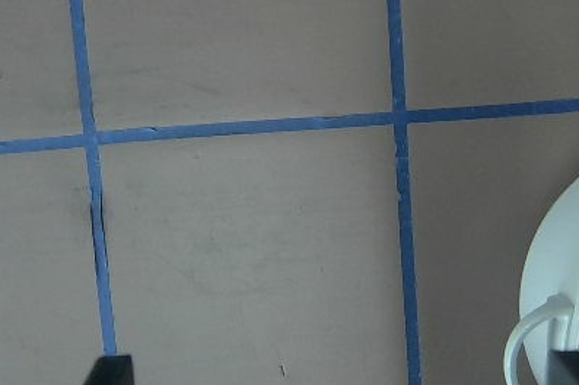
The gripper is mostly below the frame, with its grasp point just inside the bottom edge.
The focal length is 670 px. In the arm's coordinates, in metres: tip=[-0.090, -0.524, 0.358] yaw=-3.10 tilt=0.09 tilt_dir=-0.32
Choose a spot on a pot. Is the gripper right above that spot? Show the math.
Pot: pixel (563, 271)
Going straight down, the gripper lands at: (340, 167)
Offset right in the picture ≈ 0.137 m
Offset up in the picture ≈ -0.053 m
Picture right, in the arm's axes = (cos(yaw), sin(yaw)) = (cos(-3.10), sin(-3.10)) = (-0.999, -0.042)
Picture up, in the arm's axes = (-sin(yaw), cos(yaw)) = (0.042, -0.999)
Move = offset right × picture right + offset up × picture up = 0.137 × (-0.999, -0.042) + (-0.053) × (0.042, -0.999) = (-0.139, 0.047) m
Goal = tip + move = (-0.090, -0.524) + (-0.139, 0.047) = (-0.229, -0.477) m
Distance to move = √((-0.139)² + 0.047²) = 0.147 m
Lined up (within 0.02 m)? 0.147 ≥ 0.02, so no
